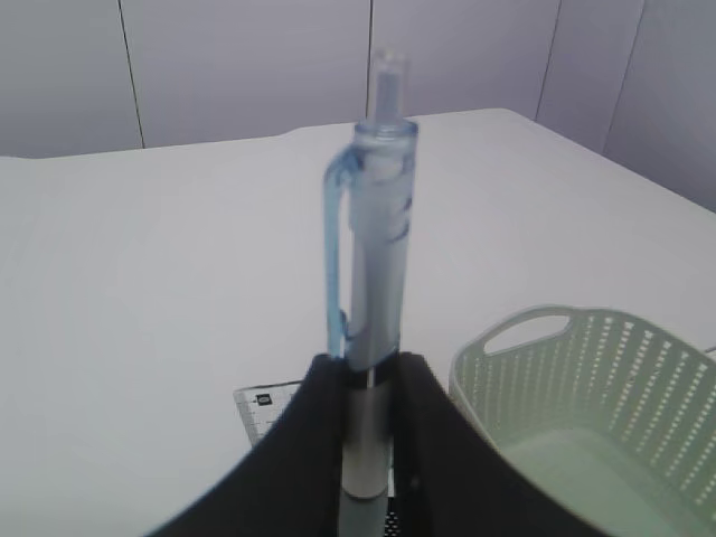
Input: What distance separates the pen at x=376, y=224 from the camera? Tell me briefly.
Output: Depth: 100 mm.
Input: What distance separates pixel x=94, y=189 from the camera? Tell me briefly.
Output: Depth: 638 mm.
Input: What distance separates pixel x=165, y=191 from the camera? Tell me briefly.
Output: Depth: 643 mm.
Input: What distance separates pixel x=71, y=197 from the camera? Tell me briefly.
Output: Depth: 619 mm.
